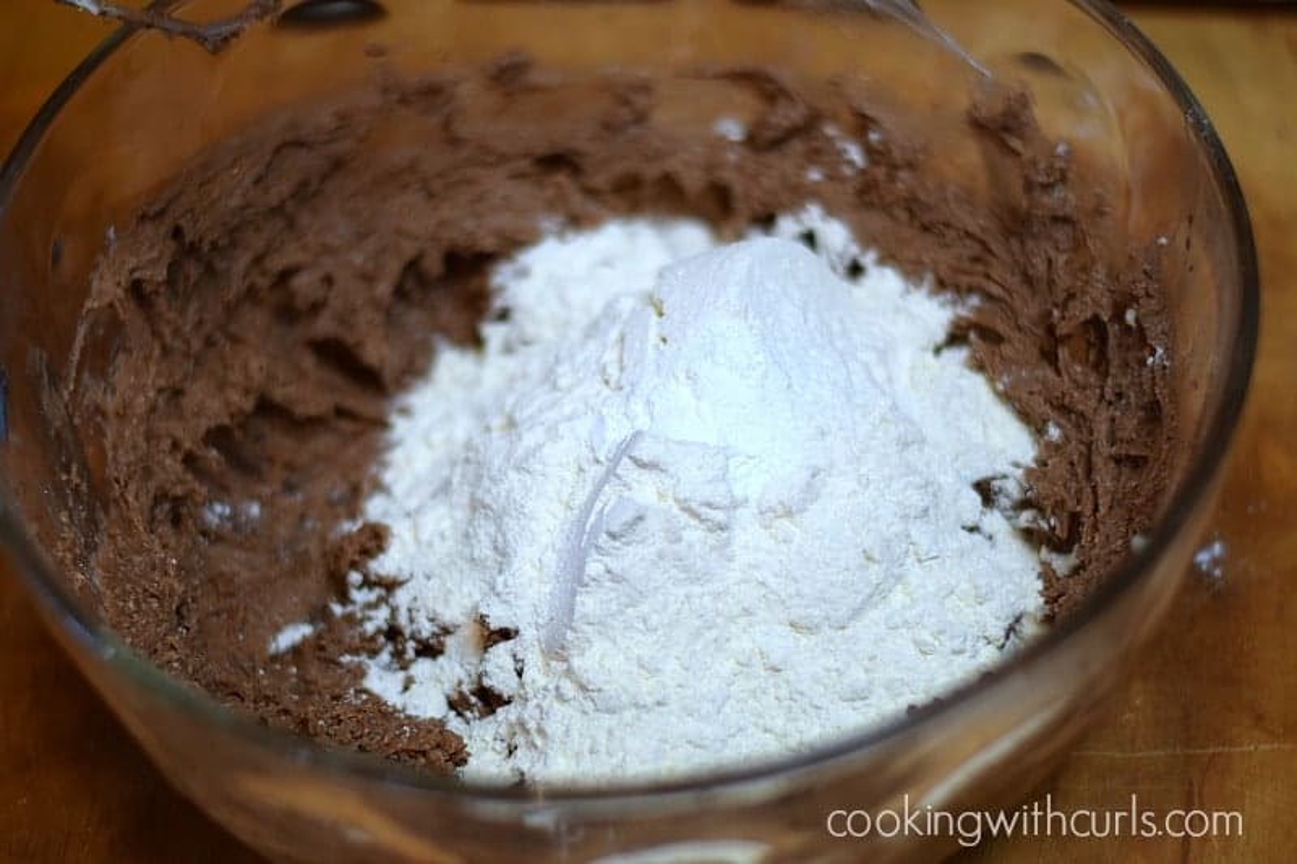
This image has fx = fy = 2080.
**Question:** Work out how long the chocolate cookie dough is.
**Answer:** 205 millimeters

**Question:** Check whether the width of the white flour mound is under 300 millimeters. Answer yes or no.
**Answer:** Yes

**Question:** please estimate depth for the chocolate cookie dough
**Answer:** 413 millimeters

